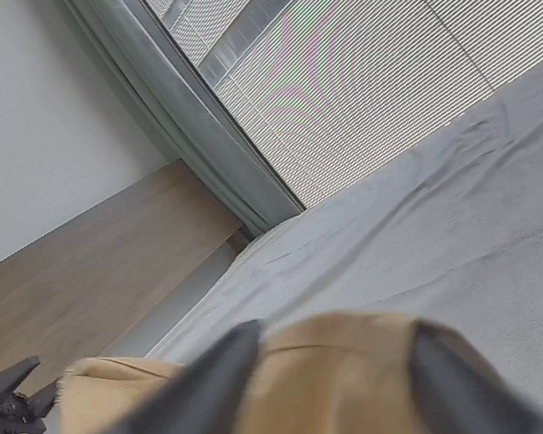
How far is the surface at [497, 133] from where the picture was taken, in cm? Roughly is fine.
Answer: I'd estimate 52 cm.
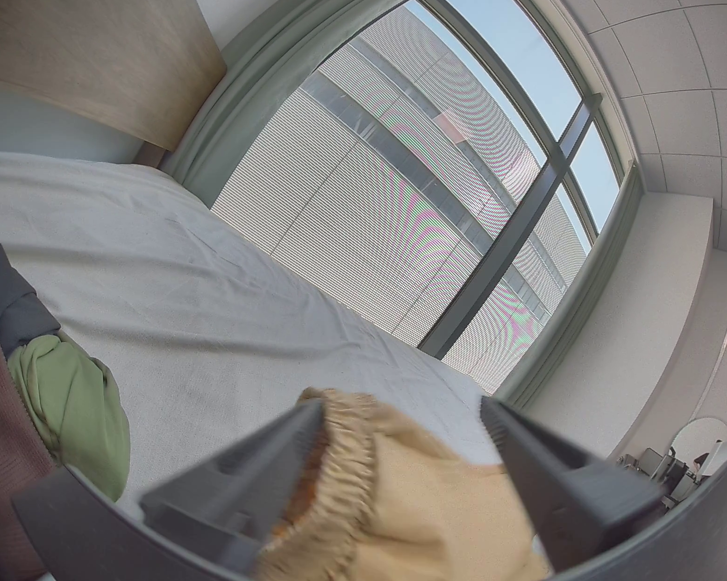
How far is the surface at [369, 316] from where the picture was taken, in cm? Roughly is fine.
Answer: I'd estimate 129 cm.
